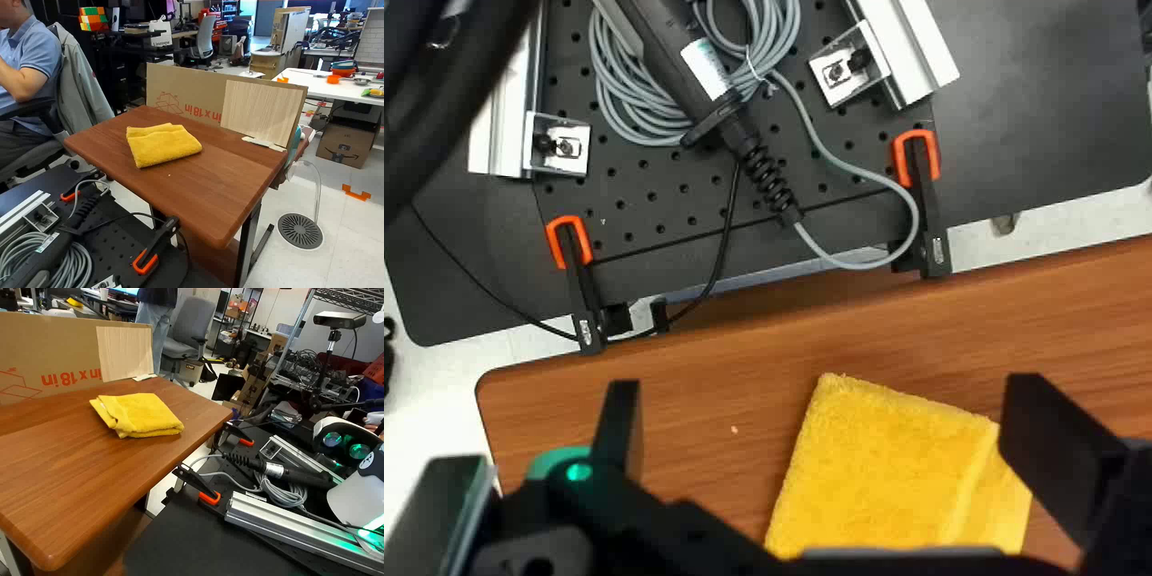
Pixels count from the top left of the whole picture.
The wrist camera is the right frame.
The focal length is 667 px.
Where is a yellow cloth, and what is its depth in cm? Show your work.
Pixel: (891, 472)
Edge pixels: (790, 459), (1027, 526)
Span in the image = √((1027 - 790)² + (526 - 459)²) = 246 px
Real span ≈ 18.0 cm
Distance = focal length · real span / span in the image = 667 · 18.0 / 246 = 48.8 cm
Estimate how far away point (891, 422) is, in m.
0.484
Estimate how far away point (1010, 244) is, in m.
1.229
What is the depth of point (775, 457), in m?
0.523
